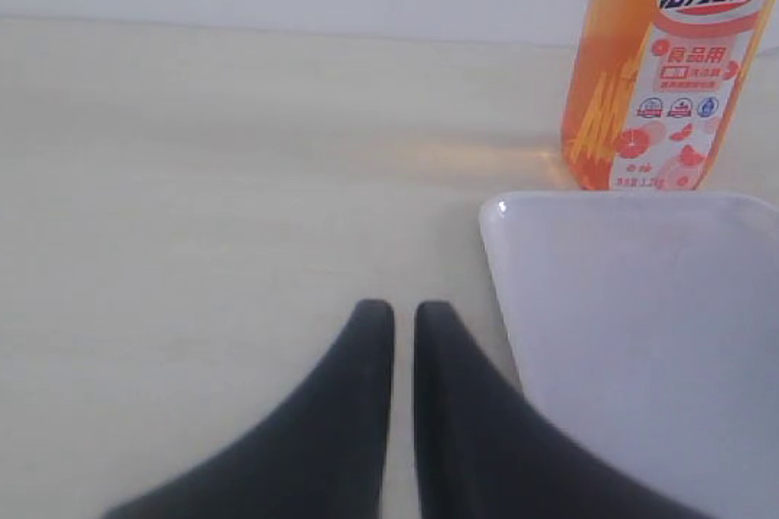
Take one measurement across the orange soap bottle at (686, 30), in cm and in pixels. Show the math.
Real size ≈ 10.0 cm
Opposite edges: (588, 8), (756, 47)
Size in the image = √((756 - 588)² + (47 - 8)²) = 172 px
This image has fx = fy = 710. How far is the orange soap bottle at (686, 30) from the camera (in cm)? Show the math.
Distance from the camera = focal length × real size / size in the image = 710 × 10.0 / 172 = 41.3 cm
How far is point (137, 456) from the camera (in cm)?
29.8
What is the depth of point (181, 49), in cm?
62.6
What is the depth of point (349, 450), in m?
0.070
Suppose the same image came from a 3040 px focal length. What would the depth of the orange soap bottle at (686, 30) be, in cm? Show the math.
Distance from the camera = focal length × real size / size in the image = 3040 × 10.0 / 172 = 176.7 cm
